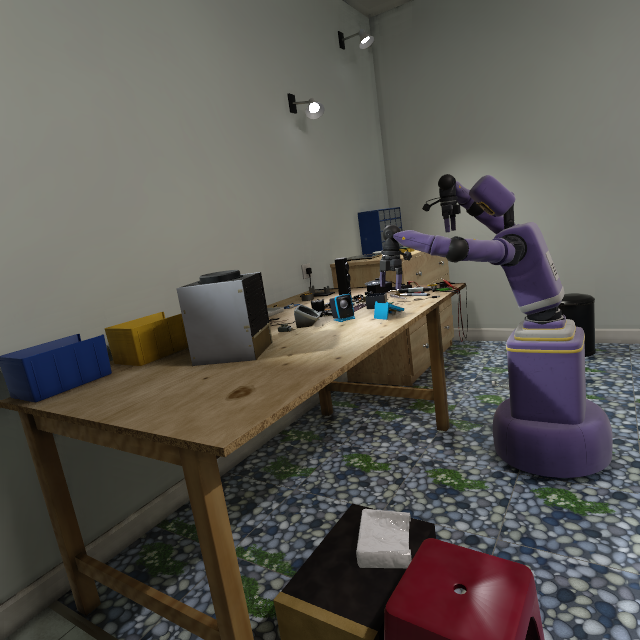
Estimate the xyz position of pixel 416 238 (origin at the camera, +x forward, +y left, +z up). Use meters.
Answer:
(1.510, -0.323, 0.273)

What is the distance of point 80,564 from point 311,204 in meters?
2.09

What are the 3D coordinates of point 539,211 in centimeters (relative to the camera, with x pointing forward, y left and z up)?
(309.7, -150.7, 74.5)

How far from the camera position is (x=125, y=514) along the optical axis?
5.497 ft

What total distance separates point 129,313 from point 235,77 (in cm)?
128.2

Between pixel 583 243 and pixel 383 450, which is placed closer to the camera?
pixel 383 450

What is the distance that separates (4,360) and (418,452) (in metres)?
1.60

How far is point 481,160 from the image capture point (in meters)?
3.21

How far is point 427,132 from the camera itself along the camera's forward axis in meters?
3.36

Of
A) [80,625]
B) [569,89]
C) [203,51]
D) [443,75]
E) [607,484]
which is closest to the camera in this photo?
[80,625]

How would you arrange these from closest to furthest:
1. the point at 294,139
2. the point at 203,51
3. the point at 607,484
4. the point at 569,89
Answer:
1. the point at 607,484
2. the point at 203,51
3. the point at 294,139
4. the point at 569,89

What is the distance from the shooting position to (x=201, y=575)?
147.0 centimetres

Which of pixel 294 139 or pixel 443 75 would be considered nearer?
pixel 294 139

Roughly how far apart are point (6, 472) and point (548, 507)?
1746 millimetres

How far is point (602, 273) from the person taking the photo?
2992mm

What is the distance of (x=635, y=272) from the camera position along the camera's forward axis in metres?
2.90

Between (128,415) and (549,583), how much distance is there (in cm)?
120.9

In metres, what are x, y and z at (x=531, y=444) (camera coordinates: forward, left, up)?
(1.702, -0.798, -0.470)

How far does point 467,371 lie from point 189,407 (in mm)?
2285

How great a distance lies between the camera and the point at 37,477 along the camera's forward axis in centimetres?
142.1

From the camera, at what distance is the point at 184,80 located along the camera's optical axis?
191.8 cm

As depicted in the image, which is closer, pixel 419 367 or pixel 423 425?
pixel 423 425

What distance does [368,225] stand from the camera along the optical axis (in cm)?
316.6
